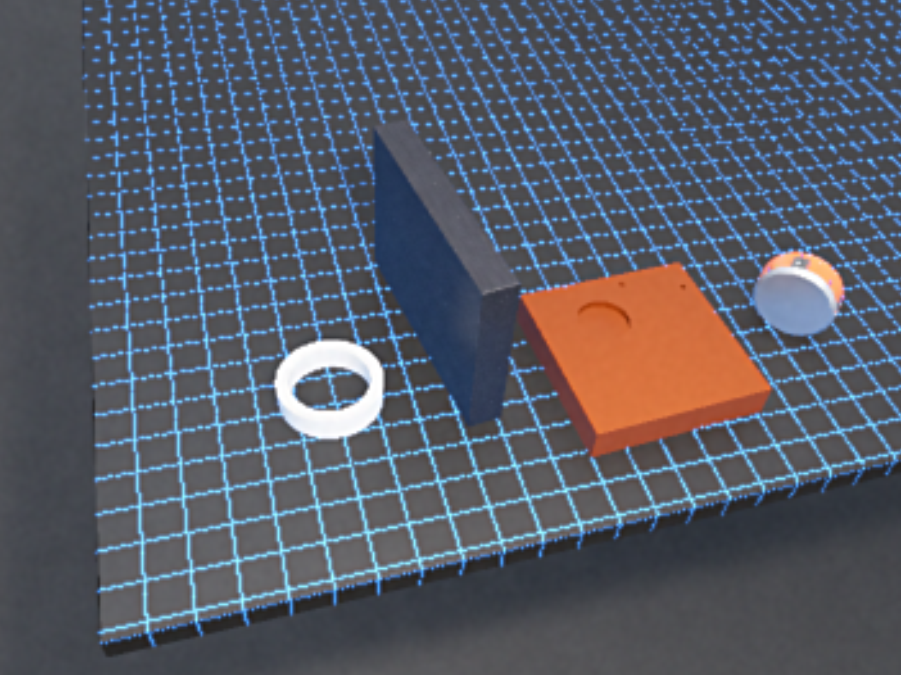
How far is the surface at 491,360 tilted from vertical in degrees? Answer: 0
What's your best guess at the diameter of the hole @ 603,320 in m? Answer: 0.053
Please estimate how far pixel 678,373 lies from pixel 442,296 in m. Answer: 0.238
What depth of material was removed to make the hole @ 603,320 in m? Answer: 0.008
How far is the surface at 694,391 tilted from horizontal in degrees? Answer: 0
